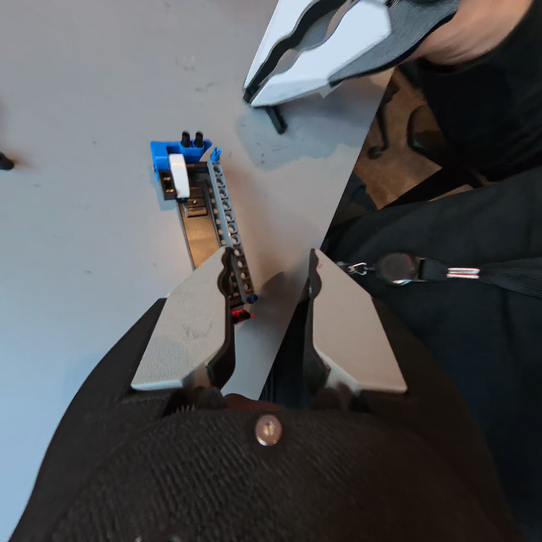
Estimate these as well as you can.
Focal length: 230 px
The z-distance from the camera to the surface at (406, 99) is 140.9 centimetres.
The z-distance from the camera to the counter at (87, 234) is 13.7 centimetres.
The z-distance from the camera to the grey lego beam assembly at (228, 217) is 15.9 centimetres.
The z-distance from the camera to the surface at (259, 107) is 19.7 centimetres.
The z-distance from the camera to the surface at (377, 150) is 119.2 centimetres.
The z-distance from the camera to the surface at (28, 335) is 12.2 centimetres.
